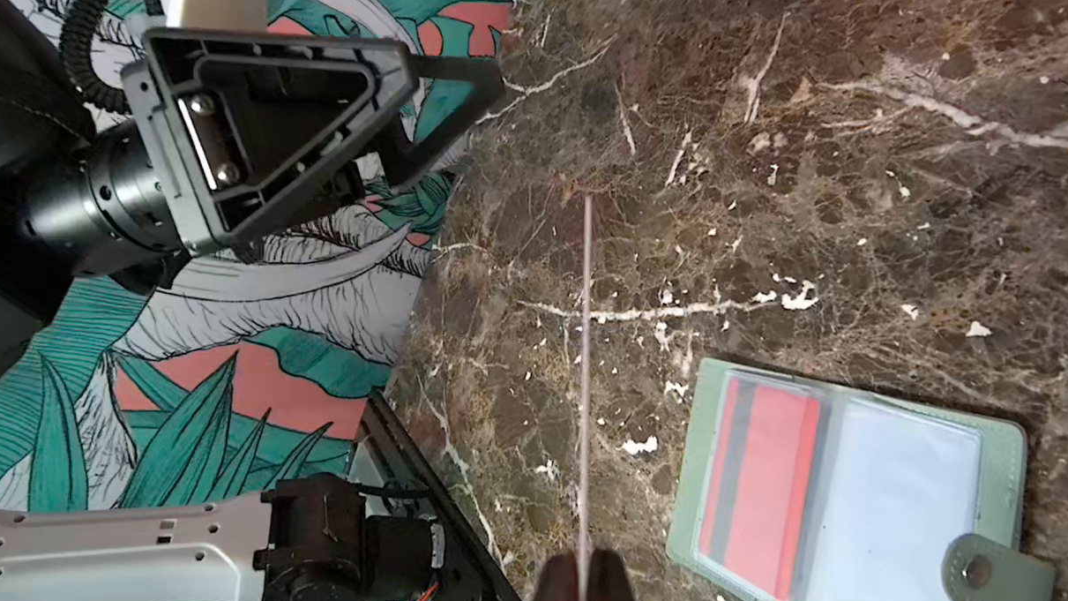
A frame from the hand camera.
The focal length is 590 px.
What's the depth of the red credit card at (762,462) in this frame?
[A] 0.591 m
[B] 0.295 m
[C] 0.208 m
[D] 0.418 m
B
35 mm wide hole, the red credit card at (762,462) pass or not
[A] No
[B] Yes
A
